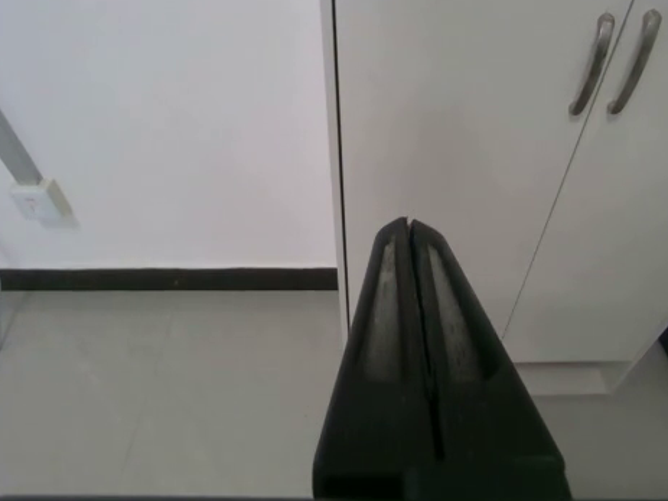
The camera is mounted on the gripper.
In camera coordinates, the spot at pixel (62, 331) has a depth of 104.6 cm.
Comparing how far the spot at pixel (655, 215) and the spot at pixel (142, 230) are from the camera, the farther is the spot at pixel (142, 230).
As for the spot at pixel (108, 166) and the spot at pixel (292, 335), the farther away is the spot at pixel (292, 335).
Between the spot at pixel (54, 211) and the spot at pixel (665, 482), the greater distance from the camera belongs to the spot at pixel (54, 211).
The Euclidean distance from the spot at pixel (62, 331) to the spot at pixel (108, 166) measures 40.4 cm.
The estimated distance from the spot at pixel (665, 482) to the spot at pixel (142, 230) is 107.8 cm.
